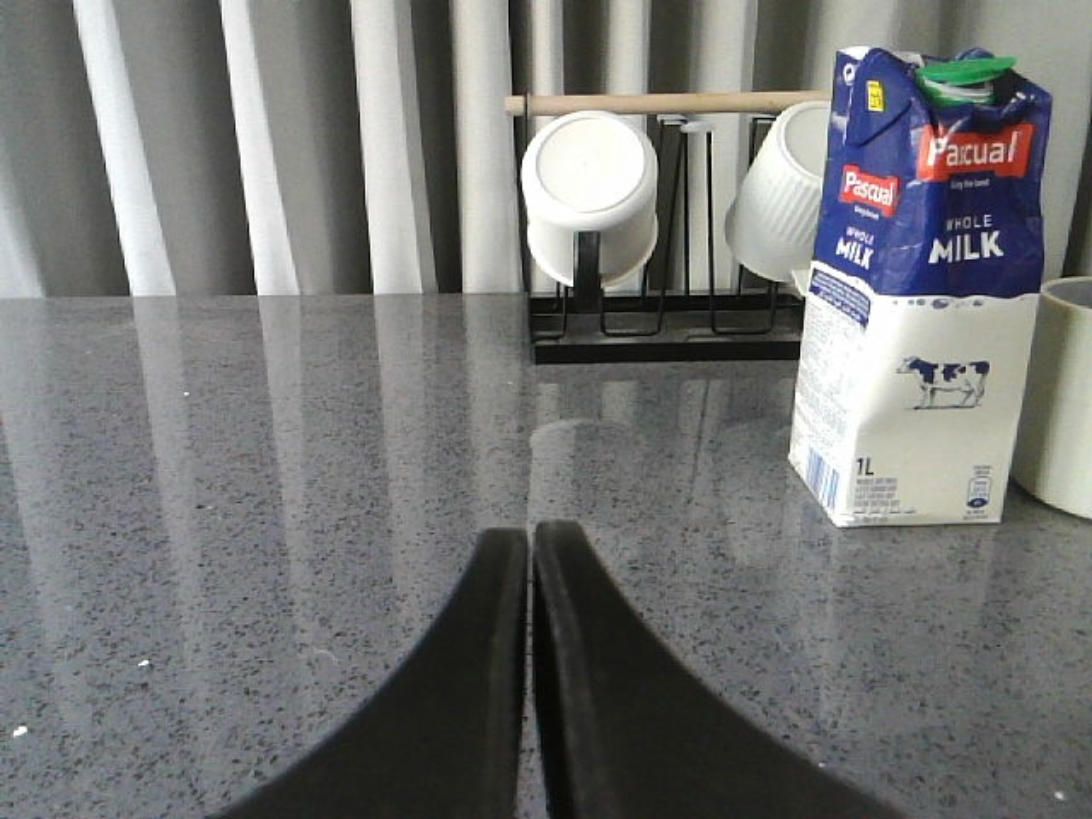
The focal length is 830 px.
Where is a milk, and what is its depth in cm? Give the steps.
Position in the image: (923, 290)
Endpoints: (809, 278), (1036, 306)
Size in the image = √((1036 − 809)² + (306 − 278)²) = 229 px
True size ≈ 9.6 cm
Depth = focal length × true size / size in the image = 830 × 9.6 / 229 = 34.8 cm
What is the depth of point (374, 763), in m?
0.06
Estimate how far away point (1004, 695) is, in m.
0.28
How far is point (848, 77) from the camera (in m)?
0.36
